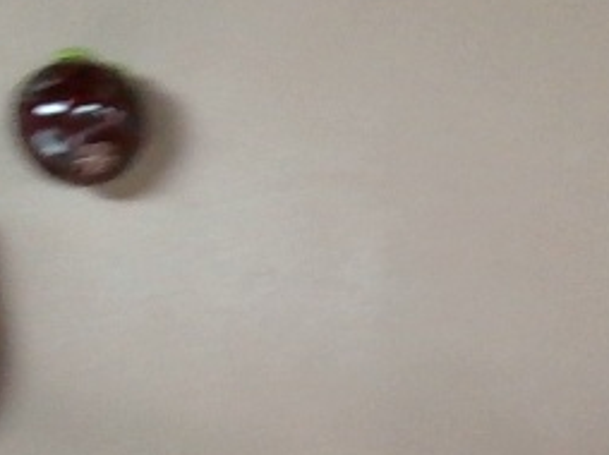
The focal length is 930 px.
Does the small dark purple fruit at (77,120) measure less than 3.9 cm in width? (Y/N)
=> N
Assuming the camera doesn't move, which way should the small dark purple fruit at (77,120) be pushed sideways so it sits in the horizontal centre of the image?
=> right
